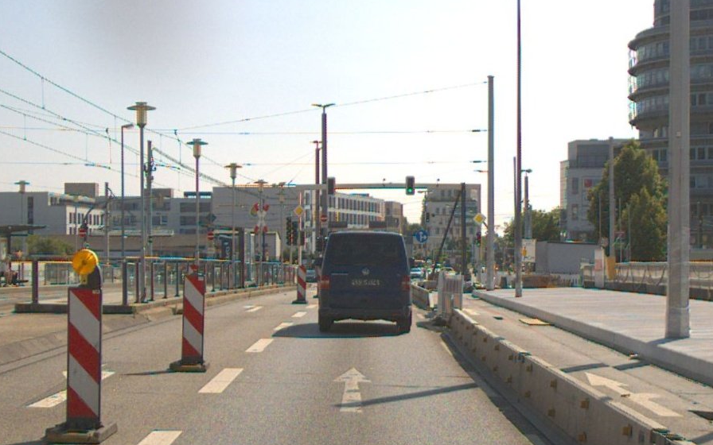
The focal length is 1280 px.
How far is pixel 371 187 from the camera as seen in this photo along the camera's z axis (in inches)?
3006

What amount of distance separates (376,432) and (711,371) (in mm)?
7626

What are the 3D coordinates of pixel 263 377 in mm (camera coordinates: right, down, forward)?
(-1152, 1832, 15960)

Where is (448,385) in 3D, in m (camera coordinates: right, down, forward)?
(1.10, 1.85, 15.29)

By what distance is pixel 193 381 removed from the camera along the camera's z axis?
1527 centimetres

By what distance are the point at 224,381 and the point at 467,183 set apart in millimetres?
61434

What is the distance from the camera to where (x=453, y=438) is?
425 inches

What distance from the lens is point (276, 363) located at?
17.9 metres

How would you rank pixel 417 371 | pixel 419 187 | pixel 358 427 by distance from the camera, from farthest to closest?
1. pixel 419 187
2. pixel 417 371
3. pixel 358 427

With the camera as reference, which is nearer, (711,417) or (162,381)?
(711,417)

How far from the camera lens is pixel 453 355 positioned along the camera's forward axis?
1985cm

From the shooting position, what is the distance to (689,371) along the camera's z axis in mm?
18255

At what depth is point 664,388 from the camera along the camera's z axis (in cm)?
1525

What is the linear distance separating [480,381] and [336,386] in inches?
78.2

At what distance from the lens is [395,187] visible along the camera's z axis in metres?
76.3

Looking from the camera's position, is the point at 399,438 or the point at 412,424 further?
the point at 412,424

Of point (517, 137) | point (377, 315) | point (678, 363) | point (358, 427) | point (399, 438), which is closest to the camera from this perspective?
point (399, 438)

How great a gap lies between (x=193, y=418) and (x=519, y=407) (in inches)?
134

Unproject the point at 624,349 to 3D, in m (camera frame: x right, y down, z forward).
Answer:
(4.75, 2.15, 22.71)

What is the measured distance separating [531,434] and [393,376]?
17.2 ft

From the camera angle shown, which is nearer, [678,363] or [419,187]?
[678,363]

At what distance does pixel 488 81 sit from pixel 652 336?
39.9m

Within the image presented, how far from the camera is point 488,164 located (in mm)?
60993
